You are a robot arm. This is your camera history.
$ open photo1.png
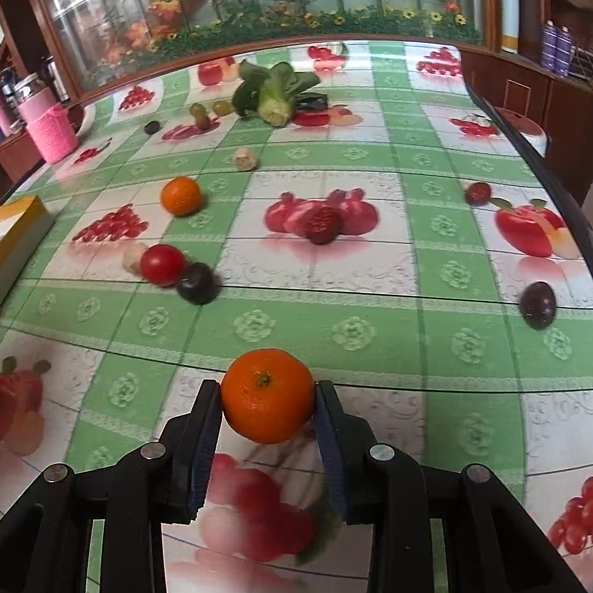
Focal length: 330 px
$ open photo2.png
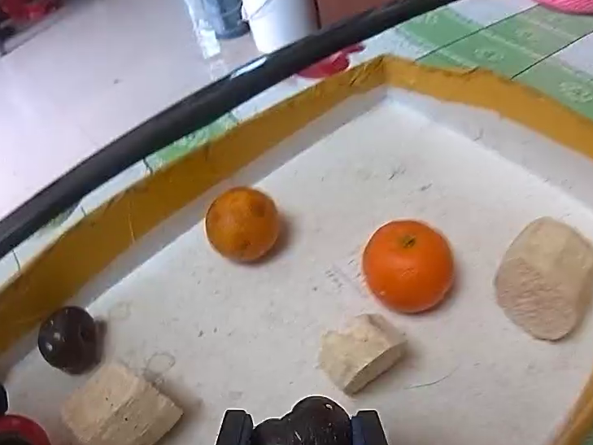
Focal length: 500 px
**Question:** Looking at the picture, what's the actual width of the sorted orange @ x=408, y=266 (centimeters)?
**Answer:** Side to side, the width of the sorted orange @ x=408, y=266 is about 3.5 centimeters.

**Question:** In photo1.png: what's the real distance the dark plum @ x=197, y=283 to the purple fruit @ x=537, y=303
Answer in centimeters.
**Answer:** A straight line from the dark plum @ x=197, y=283 to the purple fruit @ x=537, y=303 would be 20.8 centimeters long.

